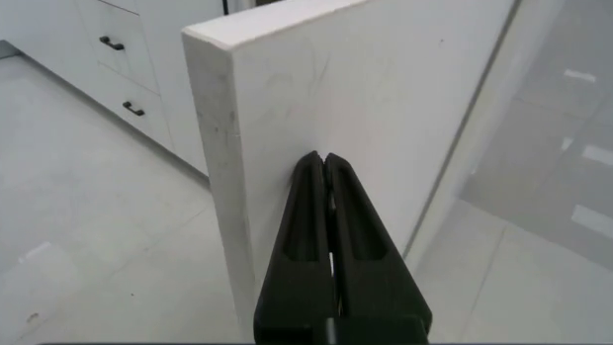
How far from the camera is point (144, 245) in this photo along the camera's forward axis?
0.859m

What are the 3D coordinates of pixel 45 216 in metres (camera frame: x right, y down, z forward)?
(-0.765, 0.131, 0.922)

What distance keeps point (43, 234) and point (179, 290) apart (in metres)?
0.454

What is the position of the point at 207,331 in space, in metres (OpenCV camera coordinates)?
(-0.219, 0.351, 0.701)

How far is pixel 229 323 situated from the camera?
717 millimetres

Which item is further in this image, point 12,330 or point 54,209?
point 54,209

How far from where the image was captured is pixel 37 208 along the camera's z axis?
37.13 inches

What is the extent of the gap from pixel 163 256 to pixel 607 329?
3.636 feet

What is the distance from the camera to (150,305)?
0.741 m

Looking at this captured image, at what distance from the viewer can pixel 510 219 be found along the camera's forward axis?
1026 mm

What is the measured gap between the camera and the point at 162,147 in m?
1.170

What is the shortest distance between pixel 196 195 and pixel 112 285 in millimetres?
331

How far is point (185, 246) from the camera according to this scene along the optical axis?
86.1 centimetres

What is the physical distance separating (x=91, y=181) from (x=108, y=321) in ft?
1.686

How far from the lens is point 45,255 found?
0.827 m

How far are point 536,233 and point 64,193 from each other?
1475mm

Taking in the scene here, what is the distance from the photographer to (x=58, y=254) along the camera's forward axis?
0.830m

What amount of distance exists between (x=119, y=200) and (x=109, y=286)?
0.297 metres

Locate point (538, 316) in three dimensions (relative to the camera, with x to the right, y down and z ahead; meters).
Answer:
(0.568, 0.354, 0.790)
